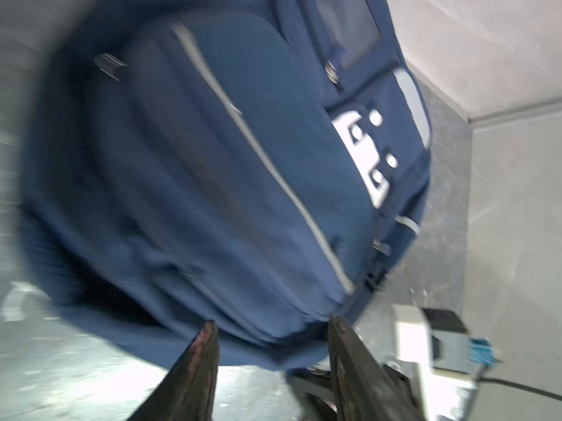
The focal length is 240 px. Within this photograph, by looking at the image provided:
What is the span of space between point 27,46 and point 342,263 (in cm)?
29.7

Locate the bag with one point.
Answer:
(217, 189)

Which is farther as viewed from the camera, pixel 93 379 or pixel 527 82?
pixel 527 82

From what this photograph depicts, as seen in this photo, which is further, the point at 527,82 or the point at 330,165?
the point at 527,82

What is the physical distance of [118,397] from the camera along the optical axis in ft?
0.652

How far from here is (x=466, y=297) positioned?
0.608 metres

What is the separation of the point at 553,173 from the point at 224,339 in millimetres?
726

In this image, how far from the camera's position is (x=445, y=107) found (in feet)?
1.712

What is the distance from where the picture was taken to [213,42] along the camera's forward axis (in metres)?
0.159

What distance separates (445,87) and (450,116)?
0.061 metres

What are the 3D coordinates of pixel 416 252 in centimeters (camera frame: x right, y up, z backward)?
(25.7, -7.4, -45.7)

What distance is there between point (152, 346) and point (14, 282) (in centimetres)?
10.3

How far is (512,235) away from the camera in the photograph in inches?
21.86

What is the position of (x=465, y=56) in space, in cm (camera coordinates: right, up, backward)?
(34.4, 26.9, -43.6)

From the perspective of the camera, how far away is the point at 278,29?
210 millimetres

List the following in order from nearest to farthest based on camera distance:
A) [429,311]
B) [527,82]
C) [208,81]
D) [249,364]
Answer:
[208,81], [429,311], [249,364], [527,82]

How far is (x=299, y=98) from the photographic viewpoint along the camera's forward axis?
202 mm

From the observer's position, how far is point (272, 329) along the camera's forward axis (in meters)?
0.204
